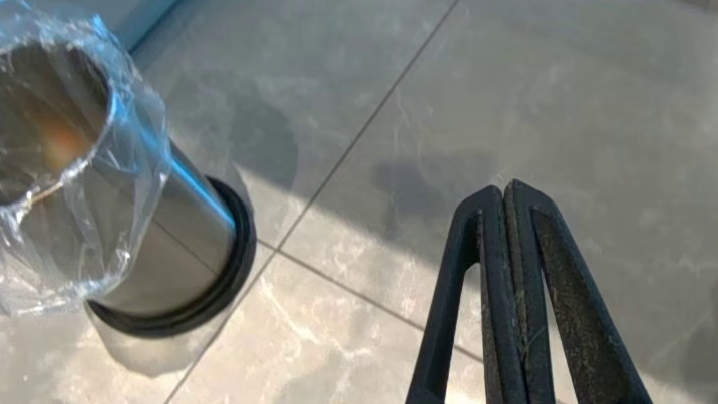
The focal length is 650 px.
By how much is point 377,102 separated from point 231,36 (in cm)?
26.7

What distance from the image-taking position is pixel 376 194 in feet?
2.735

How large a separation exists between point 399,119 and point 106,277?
42.5 cm

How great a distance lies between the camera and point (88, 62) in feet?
2.137

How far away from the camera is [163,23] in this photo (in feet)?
3.433

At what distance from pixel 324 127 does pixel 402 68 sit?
0.140 metres

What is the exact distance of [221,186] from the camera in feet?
2.862

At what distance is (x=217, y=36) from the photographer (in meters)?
1.018

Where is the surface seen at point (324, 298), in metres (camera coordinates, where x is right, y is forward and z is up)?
(-0.039, 0.782, -0.117)

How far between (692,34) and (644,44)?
69mm

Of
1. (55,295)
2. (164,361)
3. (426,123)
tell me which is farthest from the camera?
(426,123)

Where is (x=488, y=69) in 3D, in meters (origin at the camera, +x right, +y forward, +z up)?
(0.182, 0.884, 0.183)

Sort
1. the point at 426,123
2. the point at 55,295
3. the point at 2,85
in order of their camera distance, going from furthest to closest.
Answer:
the point at 426,123 → the point at 2,85 → the point at 55,295

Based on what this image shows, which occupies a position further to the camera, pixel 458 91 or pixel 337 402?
pixel 458 91

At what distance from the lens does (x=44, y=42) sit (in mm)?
658

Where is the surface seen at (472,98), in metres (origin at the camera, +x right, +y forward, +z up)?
(0.157, 0.869, 0.140)

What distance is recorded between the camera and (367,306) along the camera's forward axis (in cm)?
76.5

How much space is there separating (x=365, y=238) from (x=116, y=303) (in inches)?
11.47

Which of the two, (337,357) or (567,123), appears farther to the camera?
(567,123)

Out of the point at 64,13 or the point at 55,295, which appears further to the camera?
the point at 64,13

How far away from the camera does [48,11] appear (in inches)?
26.92

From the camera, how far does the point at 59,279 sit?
59.9cm

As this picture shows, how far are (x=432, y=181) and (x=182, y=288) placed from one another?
326mm
